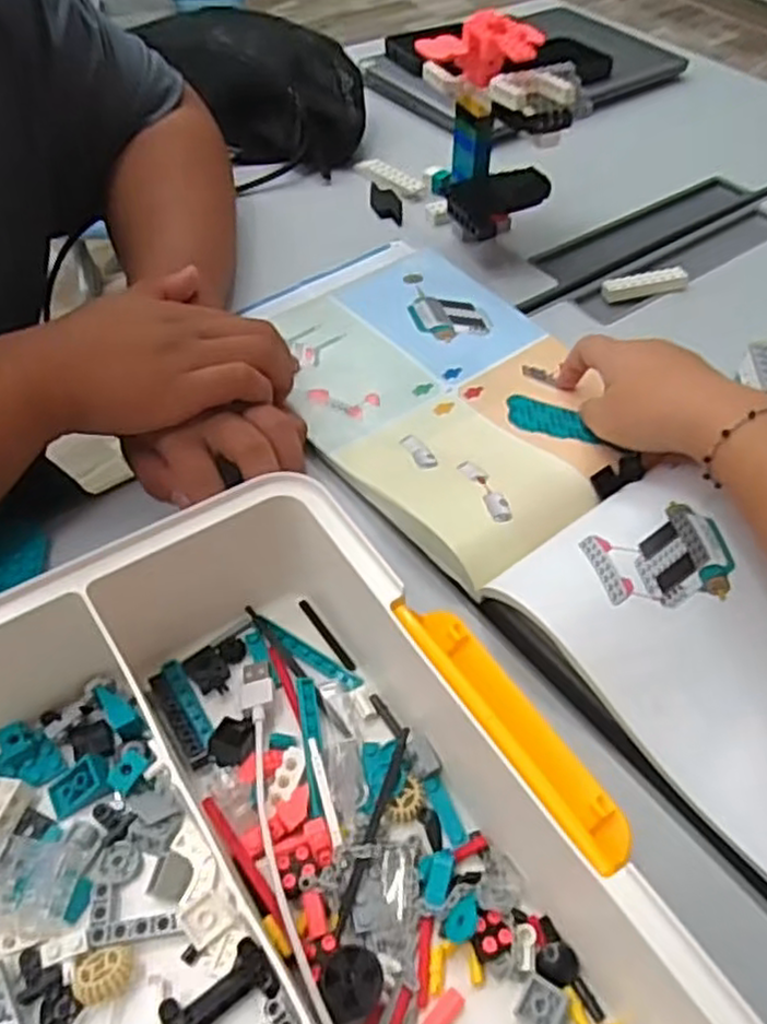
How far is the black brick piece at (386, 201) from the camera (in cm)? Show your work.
Edge pixels: (371, 182), (400, 227)
True span ≈ 4.5 cm
Apparent span = sqrt((400 - 371)^2 + (227 - 182)^2) = 54 px
Focal length ≈ 760 px
Depth = focal length * true span / apparent span = 760 * 4.5 / 54 = 63.3 cm
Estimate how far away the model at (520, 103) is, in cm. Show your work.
Edge pixels: (485, 10), (485, 242)
True span ≈ 17.2 cm
Apparent span = 242 - 10 = 232 px
Depth = focal length * true span / apparent span = 760 * 17.2 / 232 = 56.3 cm
